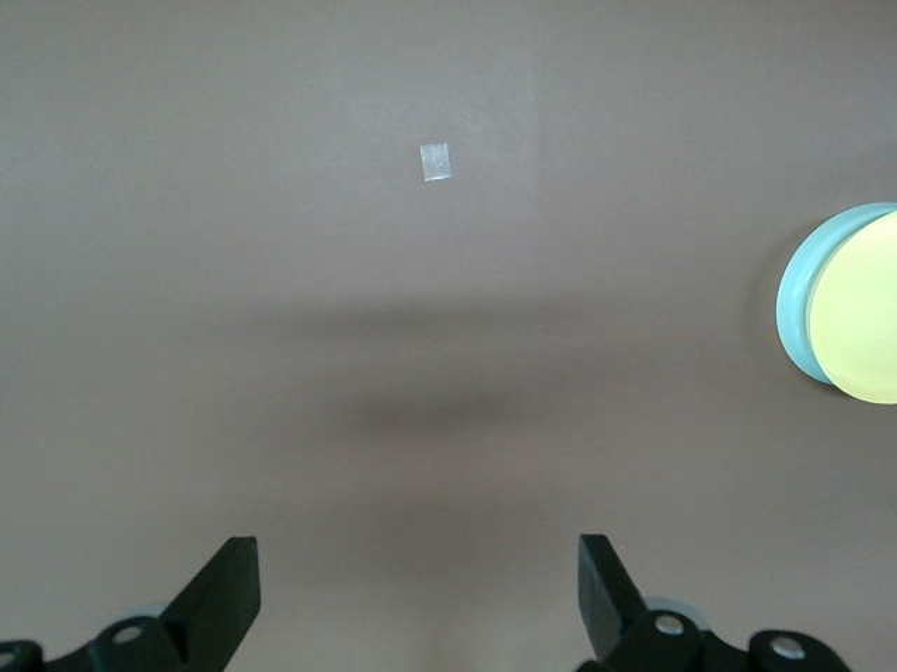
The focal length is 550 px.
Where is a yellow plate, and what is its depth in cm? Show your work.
Location: (851, 321)
Opposite edges: (852, 235), (852, 395)
Apparent size = 395 - 235 = 160 px
True size ≈ 15.1 cm
Depth = focal length × true size / apparent size = 550 × 15.1 / 160 = 51.9 cm
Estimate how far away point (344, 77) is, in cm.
46.9
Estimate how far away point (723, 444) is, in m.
0.555
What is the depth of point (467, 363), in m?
0.528
